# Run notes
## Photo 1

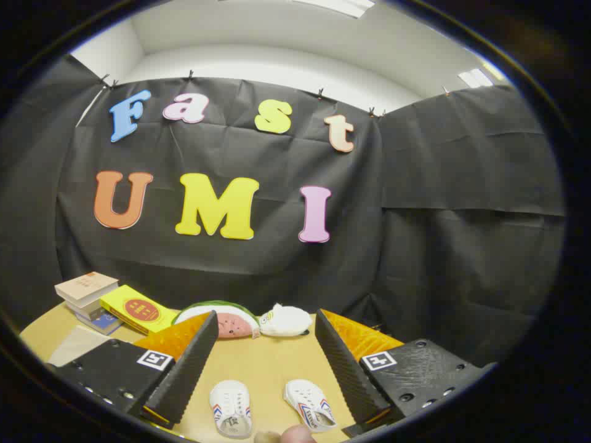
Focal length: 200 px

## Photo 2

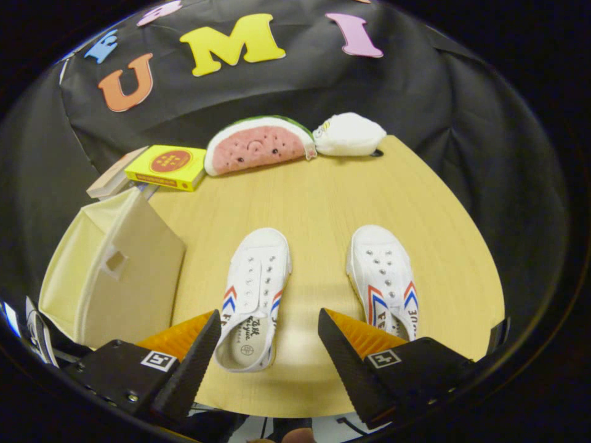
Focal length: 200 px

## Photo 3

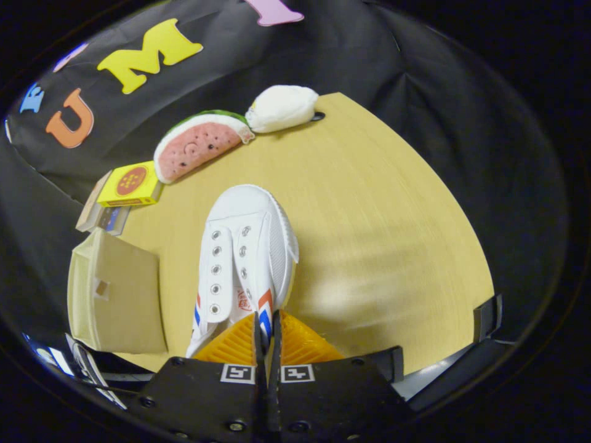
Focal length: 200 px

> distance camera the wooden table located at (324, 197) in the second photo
40.6 centimetres
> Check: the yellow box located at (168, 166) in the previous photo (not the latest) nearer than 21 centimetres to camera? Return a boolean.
false
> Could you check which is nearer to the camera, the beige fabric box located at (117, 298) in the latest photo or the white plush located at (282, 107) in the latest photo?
the beige fabric box
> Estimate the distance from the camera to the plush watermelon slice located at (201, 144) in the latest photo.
42.1 centimetres
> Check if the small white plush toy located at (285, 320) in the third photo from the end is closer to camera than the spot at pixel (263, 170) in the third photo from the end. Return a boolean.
true
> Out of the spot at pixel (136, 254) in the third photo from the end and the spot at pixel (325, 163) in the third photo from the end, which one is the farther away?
the spot at pixel (325, 163) in the third photo from the end
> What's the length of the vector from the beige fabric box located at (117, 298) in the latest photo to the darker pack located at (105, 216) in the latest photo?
47.3 centimetres
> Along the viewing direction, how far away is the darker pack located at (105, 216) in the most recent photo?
45.3 centimetres
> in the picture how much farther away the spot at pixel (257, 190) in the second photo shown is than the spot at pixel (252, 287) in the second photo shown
21.5 centimetres
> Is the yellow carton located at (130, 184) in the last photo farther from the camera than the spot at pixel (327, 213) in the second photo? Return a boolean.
true
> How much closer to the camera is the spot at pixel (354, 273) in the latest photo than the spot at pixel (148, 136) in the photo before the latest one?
35.0 centimetres
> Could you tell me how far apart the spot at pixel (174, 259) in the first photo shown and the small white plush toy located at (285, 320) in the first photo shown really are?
55.9 centimetres
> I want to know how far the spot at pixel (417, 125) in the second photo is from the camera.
65.0 centimetres
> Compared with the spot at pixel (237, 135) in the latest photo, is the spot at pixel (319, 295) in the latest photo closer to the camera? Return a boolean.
true
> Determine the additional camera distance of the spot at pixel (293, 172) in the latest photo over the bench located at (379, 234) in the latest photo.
11.3 centimetres
